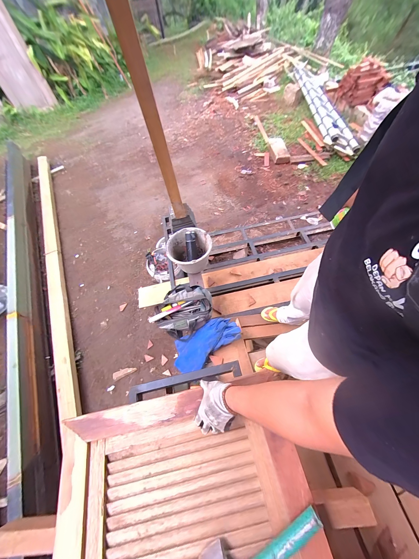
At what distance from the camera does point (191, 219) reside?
146.5 centimetres

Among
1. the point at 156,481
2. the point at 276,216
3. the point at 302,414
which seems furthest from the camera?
the point at 276,216

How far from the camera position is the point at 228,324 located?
111.2 centimetres

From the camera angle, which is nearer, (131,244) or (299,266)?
(299,266)

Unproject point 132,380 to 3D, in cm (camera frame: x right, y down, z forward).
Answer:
(-64.4, 84.0, 167.6)

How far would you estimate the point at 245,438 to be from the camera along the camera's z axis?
1.742 feet

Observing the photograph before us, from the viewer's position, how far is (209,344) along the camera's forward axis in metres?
1.066

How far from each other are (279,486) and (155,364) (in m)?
1.415

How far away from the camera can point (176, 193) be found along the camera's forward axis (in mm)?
1224

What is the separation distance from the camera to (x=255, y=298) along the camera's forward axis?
4.855 ft

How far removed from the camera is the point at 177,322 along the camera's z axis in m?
1.124

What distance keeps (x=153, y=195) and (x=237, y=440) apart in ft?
8.932

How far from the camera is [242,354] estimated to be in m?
1.081

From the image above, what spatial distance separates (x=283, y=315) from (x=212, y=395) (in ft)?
2.707

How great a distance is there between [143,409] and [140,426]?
4.9 cm

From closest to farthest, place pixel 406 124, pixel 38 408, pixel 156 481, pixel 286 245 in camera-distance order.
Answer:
pixel 406 124, pixel 156 481, pixel 38 408, pixel 286 245

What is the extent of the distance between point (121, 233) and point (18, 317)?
1237mm

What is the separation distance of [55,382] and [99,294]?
31.55 inches

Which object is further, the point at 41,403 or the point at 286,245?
the point at 286,245

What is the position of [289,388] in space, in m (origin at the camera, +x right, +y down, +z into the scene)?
(0.131, 0.179, 0.331)

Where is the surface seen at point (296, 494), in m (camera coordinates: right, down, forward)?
(0.197, 0.486, 0.455)

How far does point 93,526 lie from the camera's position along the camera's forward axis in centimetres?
47.2

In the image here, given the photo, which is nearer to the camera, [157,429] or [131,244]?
[157,429]
